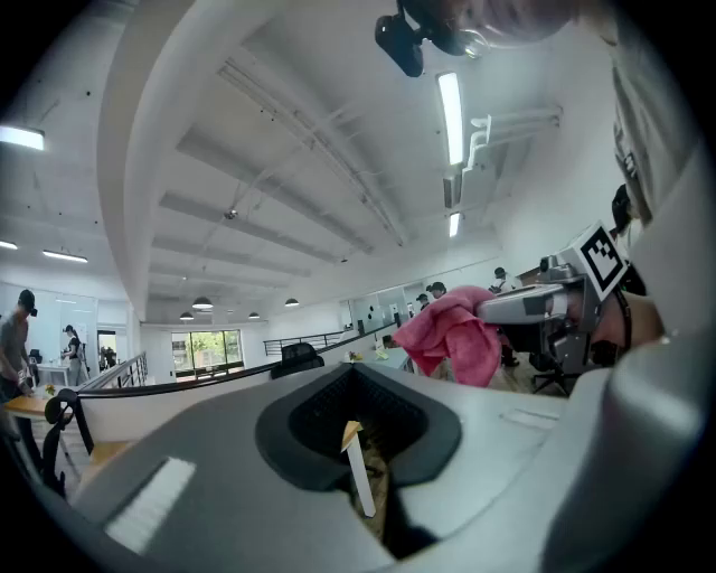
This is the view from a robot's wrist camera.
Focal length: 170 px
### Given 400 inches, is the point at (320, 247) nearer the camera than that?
yes

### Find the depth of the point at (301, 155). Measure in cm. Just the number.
210.6

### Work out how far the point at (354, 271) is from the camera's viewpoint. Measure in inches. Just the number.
251.0

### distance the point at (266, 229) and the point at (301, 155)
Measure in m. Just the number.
2.385

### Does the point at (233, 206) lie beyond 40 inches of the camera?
yes

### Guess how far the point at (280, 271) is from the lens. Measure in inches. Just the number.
232.6

